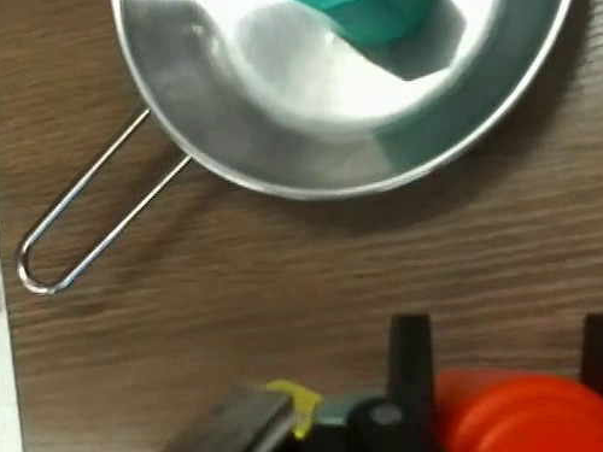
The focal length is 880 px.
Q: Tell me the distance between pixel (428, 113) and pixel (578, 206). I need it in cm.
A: They're about 5.2 centimetres apart.
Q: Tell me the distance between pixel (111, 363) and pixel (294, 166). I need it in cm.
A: They're about 10.0 centimetres apart.
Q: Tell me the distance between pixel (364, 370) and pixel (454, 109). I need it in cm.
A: They're about 8.5 centimetres apart.
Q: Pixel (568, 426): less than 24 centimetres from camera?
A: Yes
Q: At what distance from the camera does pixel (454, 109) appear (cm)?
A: I'd estimate 25.6 centimetres.
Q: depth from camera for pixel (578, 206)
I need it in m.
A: About 0.253 metres.
